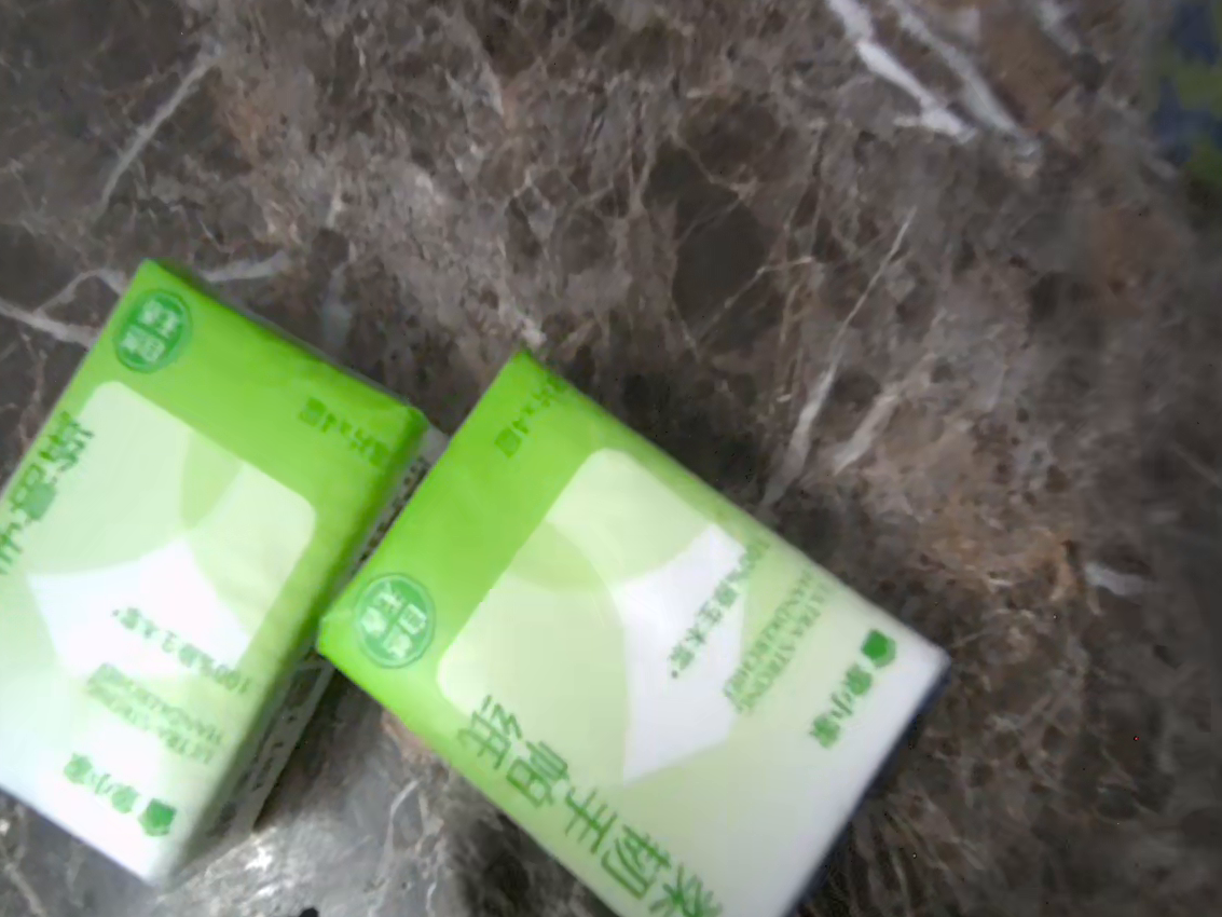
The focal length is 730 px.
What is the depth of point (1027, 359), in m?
0.126
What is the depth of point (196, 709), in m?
0.101
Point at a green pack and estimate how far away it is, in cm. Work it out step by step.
Pixel: (670, 693)
Edge pixels: (396, 519), (836, 834)
Size in the image = √((836 - 396)² + (834 - 519)²) = 541 px
Physical size ≈ 7.0 cm
Depth = focal length × physical size / size in the image = 730 × 7.0 / 541 = 9.4 cm
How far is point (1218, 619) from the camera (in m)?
0.119
